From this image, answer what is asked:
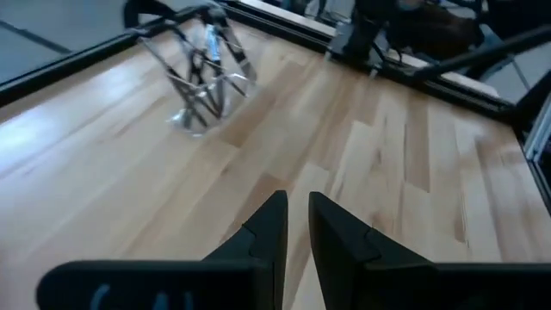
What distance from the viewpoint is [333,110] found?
488mm

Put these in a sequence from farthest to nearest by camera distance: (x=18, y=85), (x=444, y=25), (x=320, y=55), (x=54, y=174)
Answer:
(x=444, y=25), (x=320, y=55), (x=18, y=85), (x=54, y=174)

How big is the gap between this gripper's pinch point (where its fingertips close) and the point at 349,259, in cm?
4.5

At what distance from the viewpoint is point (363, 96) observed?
1.792ft

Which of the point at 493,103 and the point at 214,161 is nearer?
the point at 214,161

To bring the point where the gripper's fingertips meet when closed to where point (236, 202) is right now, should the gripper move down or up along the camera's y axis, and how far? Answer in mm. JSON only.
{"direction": "down", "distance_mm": 32}

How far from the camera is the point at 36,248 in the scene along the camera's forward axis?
23.9cm

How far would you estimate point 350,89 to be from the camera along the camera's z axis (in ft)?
1.809

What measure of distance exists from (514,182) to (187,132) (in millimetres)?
527

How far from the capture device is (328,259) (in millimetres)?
81

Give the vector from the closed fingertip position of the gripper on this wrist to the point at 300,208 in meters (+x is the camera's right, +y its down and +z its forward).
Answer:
(0.016, 0.041, 0.219)

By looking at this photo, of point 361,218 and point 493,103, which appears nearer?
point 361,218

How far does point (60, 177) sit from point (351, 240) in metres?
0.330

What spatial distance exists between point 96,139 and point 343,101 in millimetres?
397

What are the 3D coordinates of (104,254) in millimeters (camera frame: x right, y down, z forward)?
(-155, 87, 248)

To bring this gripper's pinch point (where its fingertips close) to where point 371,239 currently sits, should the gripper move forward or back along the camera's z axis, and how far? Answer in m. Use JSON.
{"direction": "back", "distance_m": 0.041}

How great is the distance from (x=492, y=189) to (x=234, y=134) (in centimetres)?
40.9

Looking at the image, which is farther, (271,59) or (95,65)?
(271,59)

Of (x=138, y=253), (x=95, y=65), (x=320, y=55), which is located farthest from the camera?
(x=320, y=55)

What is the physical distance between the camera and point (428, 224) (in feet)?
1.164

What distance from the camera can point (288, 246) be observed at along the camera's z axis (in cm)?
29.2

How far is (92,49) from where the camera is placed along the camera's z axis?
0.433 meters

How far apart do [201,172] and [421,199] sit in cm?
29.7

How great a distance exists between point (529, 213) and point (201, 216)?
0.471 metres

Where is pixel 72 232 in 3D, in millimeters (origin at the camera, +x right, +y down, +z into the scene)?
(-189, 69, 254)

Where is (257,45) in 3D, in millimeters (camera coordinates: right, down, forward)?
(-43, -242, 600)

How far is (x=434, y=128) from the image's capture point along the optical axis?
51.8cm
